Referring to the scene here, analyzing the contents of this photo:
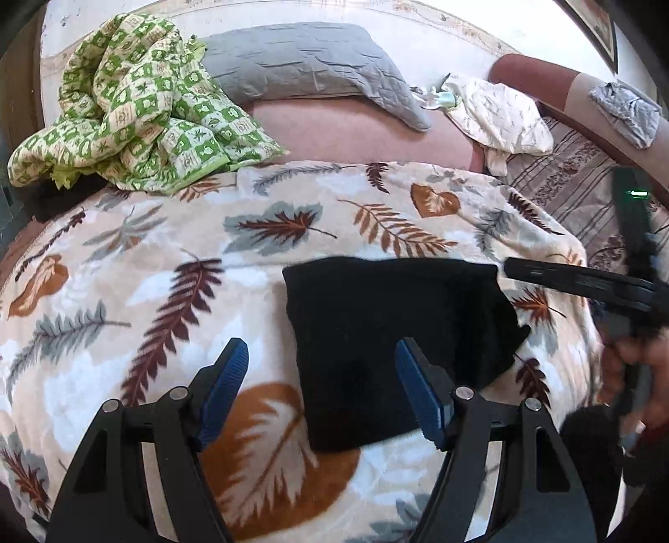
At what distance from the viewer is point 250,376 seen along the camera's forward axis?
0.193 metres

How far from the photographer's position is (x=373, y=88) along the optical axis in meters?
0.476

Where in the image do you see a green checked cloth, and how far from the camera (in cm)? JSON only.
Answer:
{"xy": [134, 113], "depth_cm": 28.4}

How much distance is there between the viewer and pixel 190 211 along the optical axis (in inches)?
13.95

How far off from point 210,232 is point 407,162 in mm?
528

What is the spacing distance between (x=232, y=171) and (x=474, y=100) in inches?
28.32

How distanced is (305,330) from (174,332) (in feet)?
0.419

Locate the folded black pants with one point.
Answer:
(397,330)

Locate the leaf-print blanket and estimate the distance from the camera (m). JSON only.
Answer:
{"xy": [167, 267], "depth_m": 0.265}

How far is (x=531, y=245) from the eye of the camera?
341 mm

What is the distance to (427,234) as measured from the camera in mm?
373

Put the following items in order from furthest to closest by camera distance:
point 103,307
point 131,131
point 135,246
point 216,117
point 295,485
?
point 216,117, point 131,131, point 135,246, point 103,307, point 295,485

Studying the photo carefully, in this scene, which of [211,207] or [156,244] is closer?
[156,244]

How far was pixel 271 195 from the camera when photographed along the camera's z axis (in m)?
0.410

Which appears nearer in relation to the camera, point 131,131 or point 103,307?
point 103,307

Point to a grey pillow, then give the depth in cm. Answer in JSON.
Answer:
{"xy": [310, 59], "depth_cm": 41.5}

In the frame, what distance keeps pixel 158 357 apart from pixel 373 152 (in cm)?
62.2

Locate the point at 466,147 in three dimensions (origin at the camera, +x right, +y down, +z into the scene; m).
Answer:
(0.431, -0.373, 0.609)

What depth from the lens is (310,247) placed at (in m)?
0.322

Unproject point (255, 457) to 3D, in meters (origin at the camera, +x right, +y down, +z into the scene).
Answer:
(-0.046, 0.130, 0.143)

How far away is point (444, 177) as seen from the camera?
54.7 centimetres
